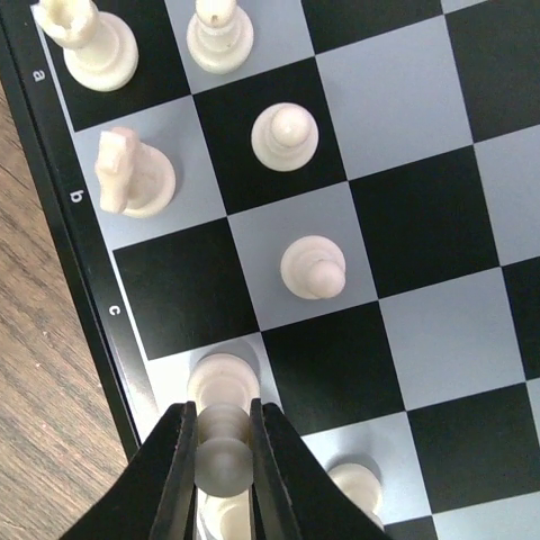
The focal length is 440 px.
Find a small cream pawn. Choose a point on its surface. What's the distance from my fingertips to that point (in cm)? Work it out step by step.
Where the fingertips would meet: pixel (222, 428), depth ≈ 9.5 cm
Small cream pawn: pixel (221, 34), depth ≈ 9.3 cm
Forward = object depth - fingertip depth = 9.3 - 9.5 = -0.2 cm
Right of the fingertips ≈ 0.0 cm
Down from the fingertips ≈ -8.5 cm
Straight-line distance = √(forward² + right² + down²) = √((-0.2)² + 0.0² + (-8.5)²) = 8.5 cm
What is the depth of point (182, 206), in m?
0.113
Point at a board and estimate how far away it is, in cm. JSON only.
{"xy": [431, 376], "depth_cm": 11.5}
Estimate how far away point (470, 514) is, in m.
0.120
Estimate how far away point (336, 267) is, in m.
0.091
